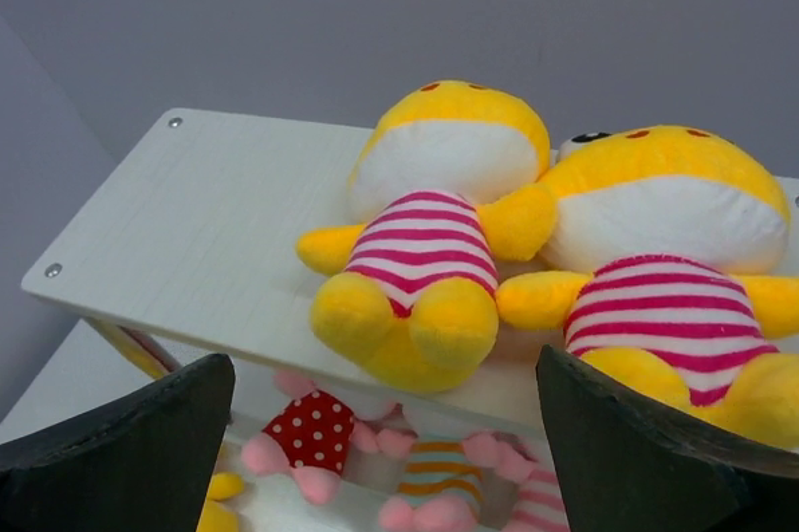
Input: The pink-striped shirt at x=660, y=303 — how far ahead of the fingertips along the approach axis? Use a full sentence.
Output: For the fingertips to be even with the pink-striped shirt at x=660, y=303, the arm must advance 50 mm.
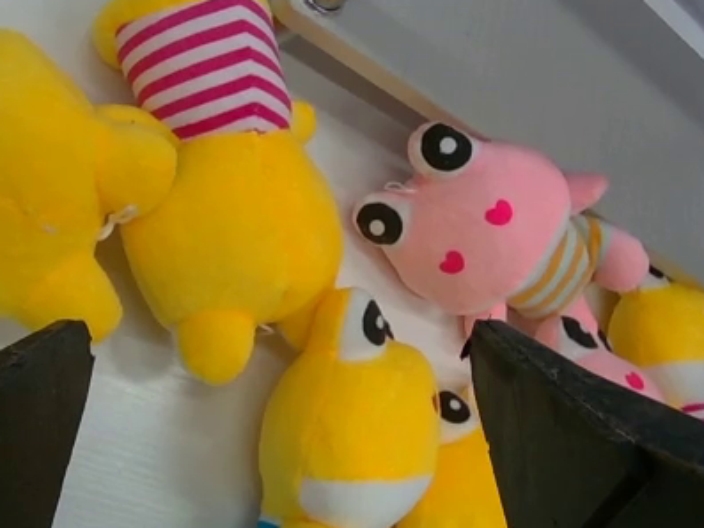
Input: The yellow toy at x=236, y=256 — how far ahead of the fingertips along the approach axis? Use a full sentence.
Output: For the fingertips to be even with the yellow toy at x=236, y=256, the arm must advance 109 mm.
